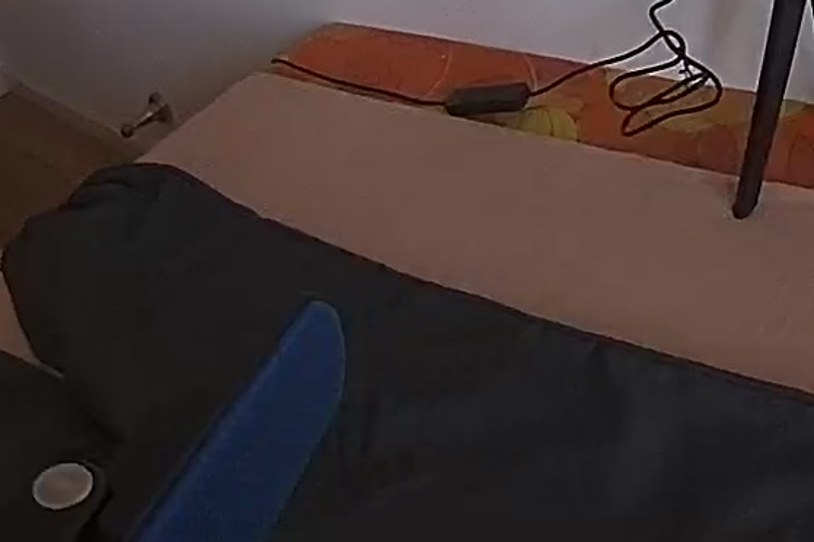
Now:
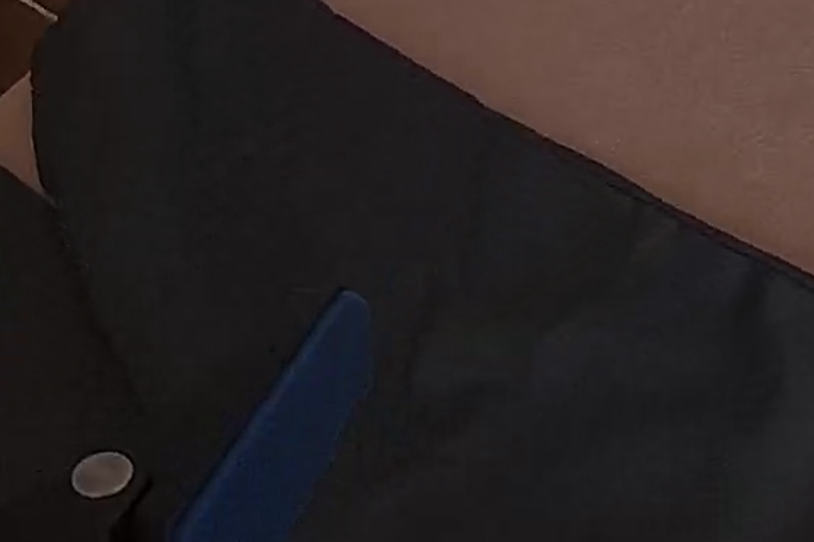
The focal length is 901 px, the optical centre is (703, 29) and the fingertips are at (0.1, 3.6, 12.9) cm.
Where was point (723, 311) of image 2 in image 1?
[580, 376]
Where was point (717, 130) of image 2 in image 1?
[560, 268]
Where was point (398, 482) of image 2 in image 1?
[368, 511]
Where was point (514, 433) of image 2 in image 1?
[447, 468]
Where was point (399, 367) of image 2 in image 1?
[359, 440]
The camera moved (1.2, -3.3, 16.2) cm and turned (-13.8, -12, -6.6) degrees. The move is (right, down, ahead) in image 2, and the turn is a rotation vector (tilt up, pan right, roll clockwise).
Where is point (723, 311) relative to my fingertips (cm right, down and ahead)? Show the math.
Same point in image 1: (580, 376)
Lens distortion: too large to triangulate
Depth ≈ 29.7 cm
Right of the camera ≈ 0.7 cm
Down from the camera ≈ 9.6 cm
From the fingertips = (right, down, depth) − fingertips = (0.7, 9.6, 29.7) − (0.1, 3.6, 12.9) = (0.6, 6.0, 16.8) cm
Between the fingers? no
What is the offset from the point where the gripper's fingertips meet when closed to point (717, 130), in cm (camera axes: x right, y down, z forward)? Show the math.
Same point in image 1: (560, 268)
Lens distortion: too large to triangulate
Depth ≈ 36.2 cm
Right of the camera = (x − centre x) × depth ÷ focal length = (717 − 703) × 36.2 ÷ 901 = 0.6 cm
Down from the camera = (y − centre y) × depth ÷ focal length = (130 − 29) × 36.2 ÷ 901 = 4.1 cm
From the fingertips = (right, down, depth) − fingertips = (0.6, 4.1, 36.2) − (0.1, 3.6, 12.9) = (0.5, 0.5, 23.3) cm
Between the fingers? no
